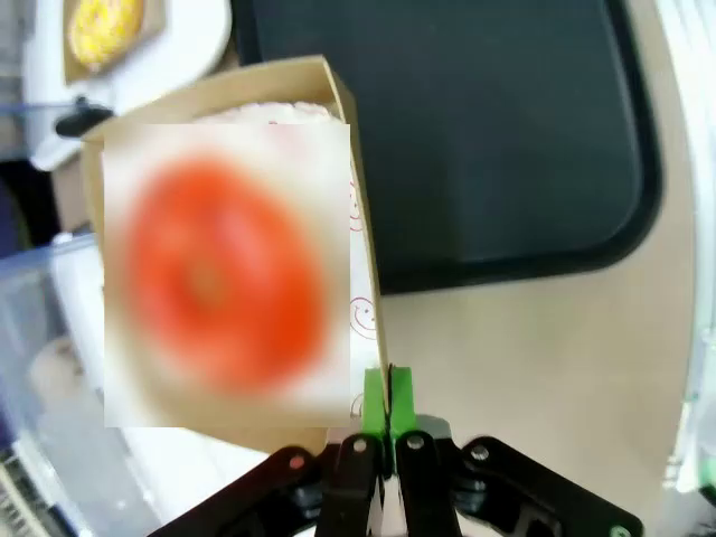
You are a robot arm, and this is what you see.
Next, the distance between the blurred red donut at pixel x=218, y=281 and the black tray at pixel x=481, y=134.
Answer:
18.2 cm
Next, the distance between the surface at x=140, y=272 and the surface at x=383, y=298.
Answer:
17.4 cm
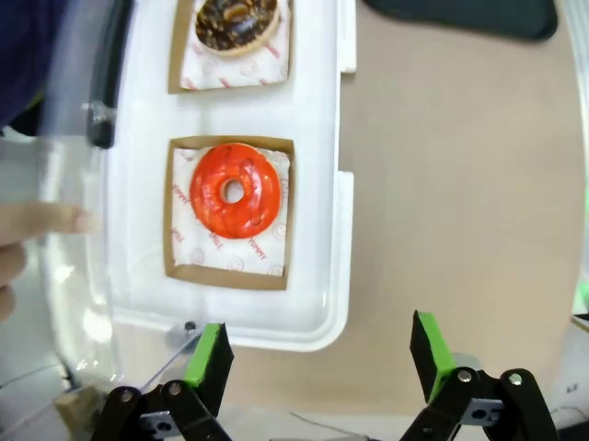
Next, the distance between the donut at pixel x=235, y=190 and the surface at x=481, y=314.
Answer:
29.7 cm
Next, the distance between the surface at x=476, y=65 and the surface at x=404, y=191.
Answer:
16.8 cm
